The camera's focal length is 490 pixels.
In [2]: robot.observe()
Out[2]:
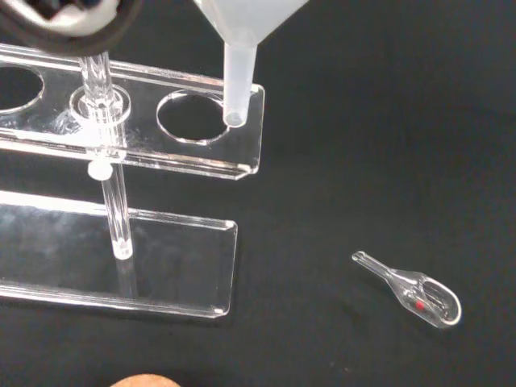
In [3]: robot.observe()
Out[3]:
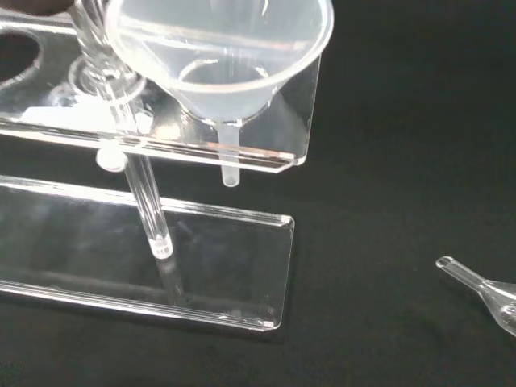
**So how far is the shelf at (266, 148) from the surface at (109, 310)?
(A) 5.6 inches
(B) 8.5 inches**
(B)

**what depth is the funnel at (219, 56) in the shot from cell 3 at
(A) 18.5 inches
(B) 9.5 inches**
(B)

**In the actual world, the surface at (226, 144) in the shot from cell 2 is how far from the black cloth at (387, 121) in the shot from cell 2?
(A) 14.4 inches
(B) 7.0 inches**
(A)

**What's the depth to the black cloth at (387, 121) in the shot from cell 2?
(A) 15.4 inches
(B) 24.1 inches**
(B)

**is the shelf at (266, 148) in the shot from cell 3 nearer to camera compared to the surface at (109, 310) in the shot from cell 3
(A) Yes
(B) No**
(A)

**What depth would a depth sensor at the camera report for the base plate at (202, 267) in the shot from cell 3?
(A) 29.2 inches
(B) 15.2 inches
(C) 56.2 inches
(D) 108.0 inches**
(B)

